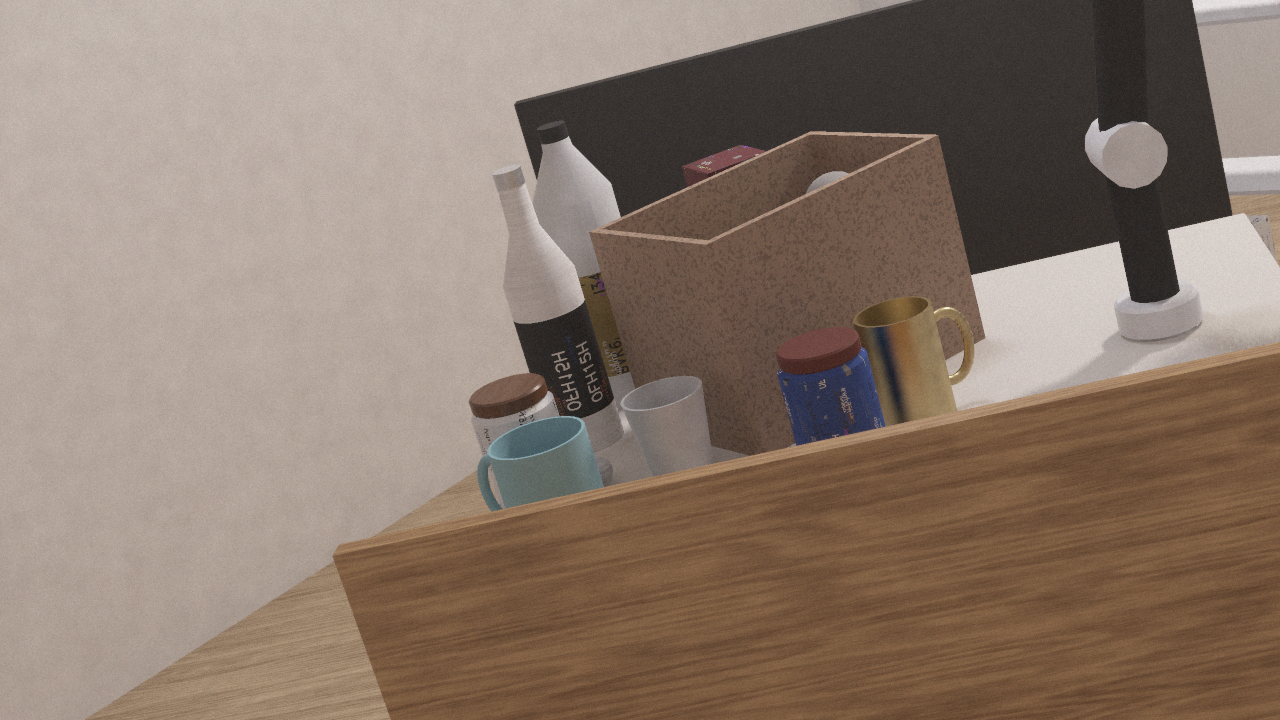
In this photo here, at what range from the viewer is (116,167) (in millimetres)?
4140

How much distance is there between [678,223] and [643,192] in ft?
1.40

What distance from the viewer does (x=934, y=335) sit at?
183.6 cm

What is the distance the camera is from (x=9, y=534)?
156.93 inches

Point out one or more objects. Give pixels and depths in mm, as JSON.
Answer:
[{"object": "bottle", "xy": [554, 316], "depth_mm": 1998}, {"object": "mug", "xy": [911, 357], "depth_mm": 1825}]

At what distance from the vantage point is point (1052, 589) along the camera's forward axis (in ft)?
4.77

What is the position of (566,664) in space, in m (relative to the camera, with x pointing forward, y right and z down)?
(1.518, -0.056, 0.232)

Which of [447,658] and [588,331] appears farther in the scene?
[588,331]

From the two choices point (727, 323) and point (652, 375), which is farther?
point (652, 375)

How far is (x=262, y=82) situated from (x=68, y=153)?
50.9 cm

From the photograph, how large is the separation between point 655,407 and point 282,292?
8.770 ft

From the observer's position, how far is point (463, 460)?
4842mm

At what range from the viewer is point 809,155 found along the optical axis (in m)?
2.13

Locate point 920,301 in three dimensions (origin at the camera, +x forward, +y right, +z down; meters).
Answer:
(1.865, 0.263, -0.055)

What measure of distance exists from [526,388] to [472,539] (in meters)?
0.40

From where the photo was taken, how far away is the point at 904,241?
1.97 meters

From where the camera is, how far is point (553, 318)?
199.8 cm

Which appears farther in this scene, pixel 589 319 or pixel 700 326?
pixel 589 319
